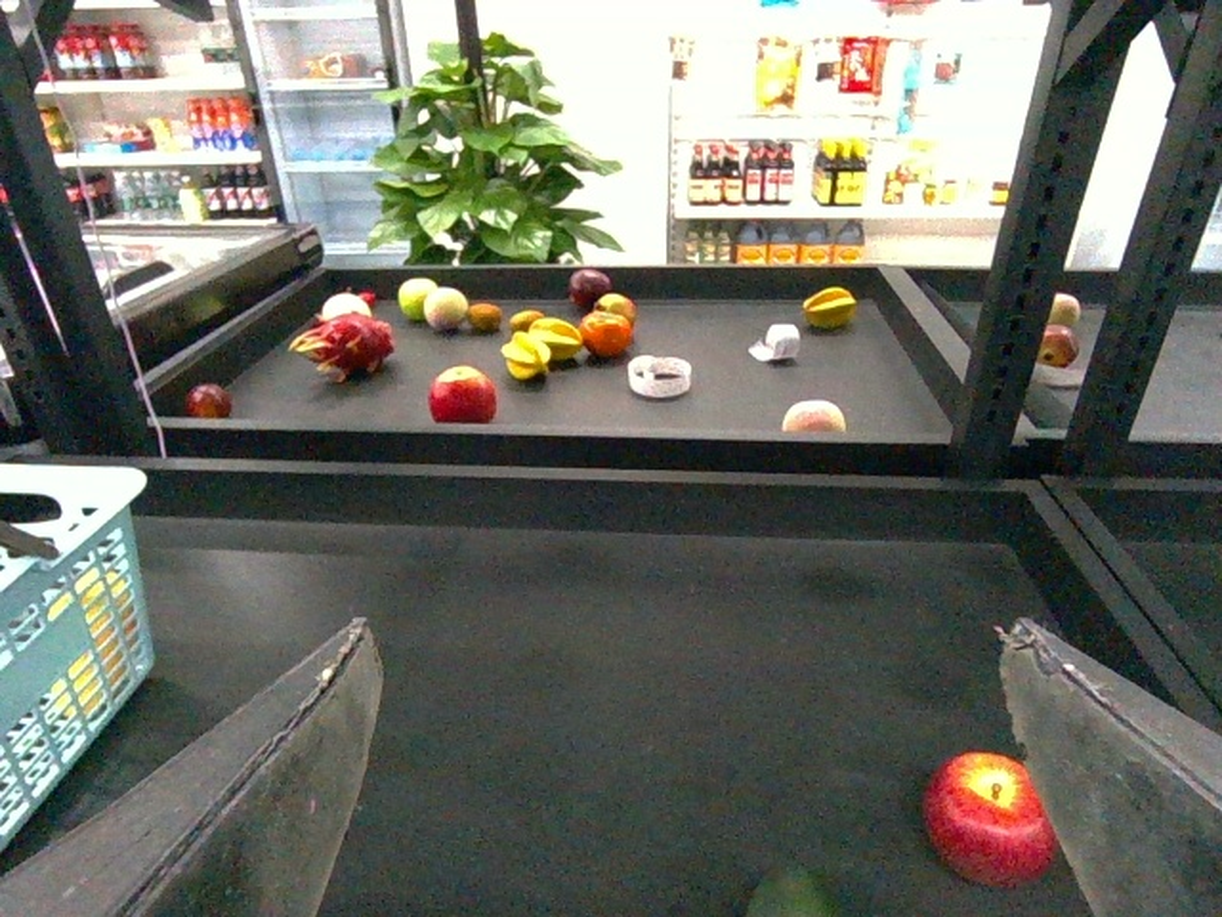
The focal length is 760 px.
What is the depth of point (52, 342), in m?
0.875
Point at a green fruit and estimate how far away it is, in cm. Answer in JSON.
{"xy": [799, 887], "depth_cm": 47.4}
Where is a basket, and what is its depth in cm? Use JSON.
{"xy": [73, 616], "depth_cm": 56.2}
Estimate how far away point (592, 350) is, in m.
1.312
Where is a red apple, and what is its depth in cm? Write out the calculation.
Pixel: (461, 392)
Endpoints: (428, 394), (495, 394)
Apparent size = 495 - 428 = 67 px
Actual size ~ 9.3 cm
Distance from the camera = focal length * actual size / apparent size = 760 * 9.3 / 67 = 105.5 cm
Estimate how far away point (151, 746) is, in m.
0.619
